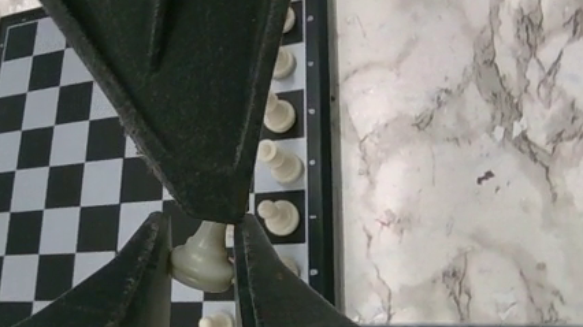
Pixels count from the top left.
In the pointing direction, the distance still to close between the jaws and the board at pixel (45, 173) is 7.2 inches.
In the left-right direction, the board at pixel (45, 173) is displaced from the claw by 5.0 inches left.
